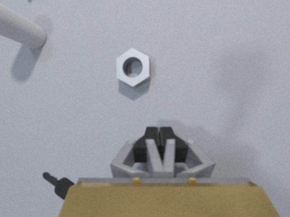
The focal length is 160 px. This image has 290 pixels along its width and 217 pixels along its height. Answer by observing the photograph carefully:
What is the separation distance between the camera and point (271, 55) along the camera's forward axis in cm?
14.6

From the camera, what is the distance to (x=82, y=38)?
0.17 metres

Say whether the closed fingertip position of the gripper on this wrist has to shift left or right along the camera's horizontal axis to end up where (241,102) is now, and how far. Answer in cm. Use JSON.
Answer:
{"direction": "right", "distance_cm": 8.2}

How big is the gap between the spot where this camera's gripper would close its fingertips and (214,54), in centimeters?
9.6

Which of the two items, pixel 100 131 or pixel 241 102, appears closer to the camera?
pixel 241 102

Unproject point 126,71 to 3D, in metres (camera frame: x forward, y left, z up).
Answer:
(0.164, 0.020, 0.039)

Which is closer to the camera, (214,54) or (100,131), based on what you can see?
(214,54)

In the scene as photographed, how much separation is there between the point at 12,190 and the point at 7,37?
0.594 feet

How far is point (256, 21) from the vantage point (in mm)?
147

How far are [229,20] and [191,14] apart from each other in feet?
0.12

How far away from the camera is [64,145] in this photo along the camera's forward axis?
0.18 meters

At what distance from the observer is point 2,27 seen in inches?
5.41

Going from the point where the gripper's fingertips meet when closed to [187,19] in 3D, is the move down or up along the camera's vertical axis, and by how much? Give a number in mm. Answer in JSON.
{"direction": "up", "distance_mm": 114}

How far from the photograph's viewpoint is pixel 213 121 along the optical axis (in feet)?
0.51

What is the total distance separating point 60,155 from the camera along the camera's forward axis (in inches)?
7.21

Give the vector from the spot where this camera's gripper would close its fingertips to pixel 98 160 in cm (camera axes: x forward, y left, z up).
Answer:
(3.3, 6.5, -3.5)

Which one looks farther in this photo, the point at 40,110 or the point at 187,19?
the point at 40,110

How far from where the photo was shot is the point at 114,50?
0.555 feet

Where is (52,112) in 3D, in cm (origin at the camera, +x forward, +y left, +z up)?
(18.3, 10.8, -0.5)

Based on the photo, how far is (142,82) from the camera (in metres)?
0.16

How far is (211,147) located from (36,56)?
0.22 m

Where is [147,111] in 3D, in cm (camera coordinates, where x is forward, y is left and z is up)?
(16.6, -0.3, -0.3)

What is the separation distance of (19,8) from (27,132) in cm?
14.9

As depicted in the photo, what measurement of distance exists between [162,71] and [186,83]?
0.095 ft

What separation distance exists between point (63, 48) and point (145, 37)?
9.6 cm
